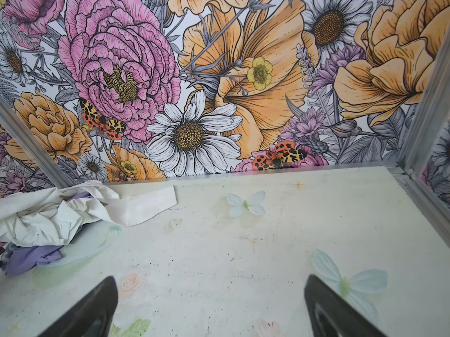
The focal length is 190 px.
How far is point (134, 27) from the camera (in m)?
0.44
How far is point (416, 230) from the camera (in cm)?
33.8
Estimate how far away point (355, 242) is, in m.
0.35
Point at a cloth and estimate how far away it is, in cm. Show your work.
Pixel: (30, 258)
Edge pixels: (1, 259), (50, 262)
Apparent size = √((50 - 1)² + (262 - 259)²) = 49 px
True size ≈ 12.9 cm
Depth = focal length · true size / apparent size = 190 · 12.9 / 49 = 50.0 cm
